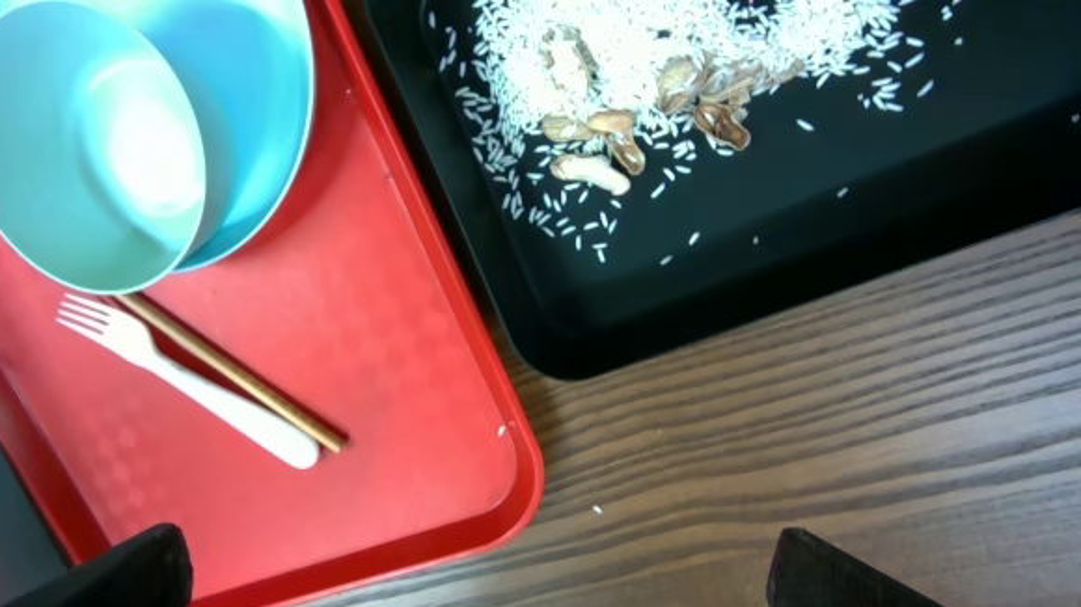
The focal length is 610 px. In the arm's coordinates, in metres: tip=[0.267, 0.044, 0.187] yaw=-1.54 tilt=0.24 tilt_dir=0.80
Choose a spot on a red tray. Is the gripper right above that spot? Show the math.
Red tray: at (338, 306)
Where the gripper would land: (553, 304)
Gap right in the image ≈ -0.107 m
Gap up in the image ≈ -0.006 m
Image right, in the arm's axes = (cos(yaw), sin(yaw)) = (cos(-1.54), sin(-1.54)) = (0.031, -1.000)
Image up, in the arm's axes = (-sin(yaw), cos(yaw)) = (1.000, 0.031)
Move = gap right × image right + gap up × image up = -0.107 × (0.031, -1.000) + (-0.006) × (1.000, 0.031) = (-0.009, 0.107) m
New position = tip + move = (0.267, 0.044) + (-0.009, 0.107) = (0.258, 0.151) m
Length of the move = √((-0.009)² + 0.107²) = 0.107 m
Lined up (within 0.02 m)? 0.107 ≥ 0.02, so no
